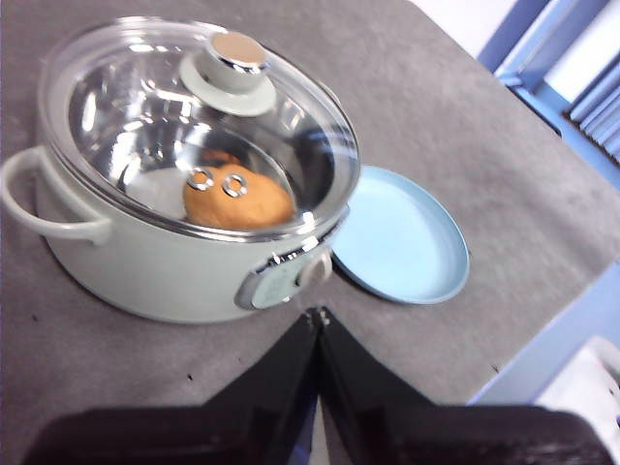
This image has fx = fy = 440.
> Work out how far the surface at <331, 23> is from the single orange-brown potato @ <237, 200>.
About 64.8 cm.
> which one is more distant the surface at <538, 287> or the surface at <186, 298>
The surface at <538, 287>.
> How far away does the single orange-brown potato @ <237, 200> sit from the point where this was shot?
About 34.3 cm.
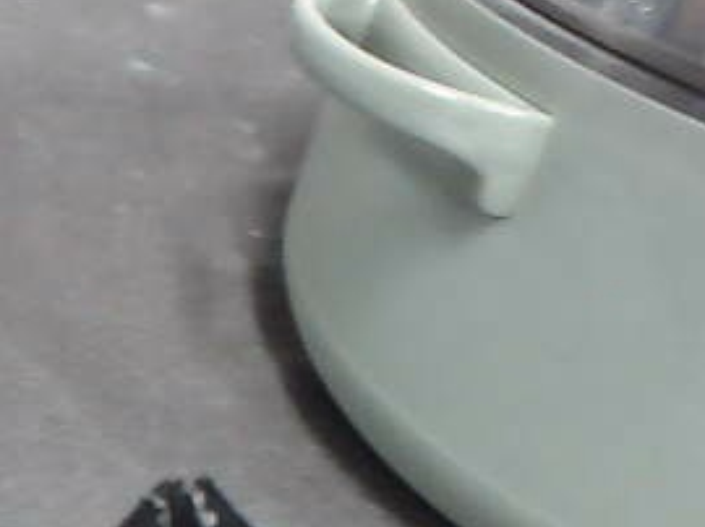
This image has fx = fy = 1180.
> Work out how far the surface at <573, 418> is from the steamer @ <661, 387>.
About 2.1 cm.
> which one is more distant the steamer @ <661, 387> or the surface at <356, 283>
The surface at <356, 283>.
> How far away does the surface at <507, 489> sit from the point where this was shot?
About 27.9 cm.
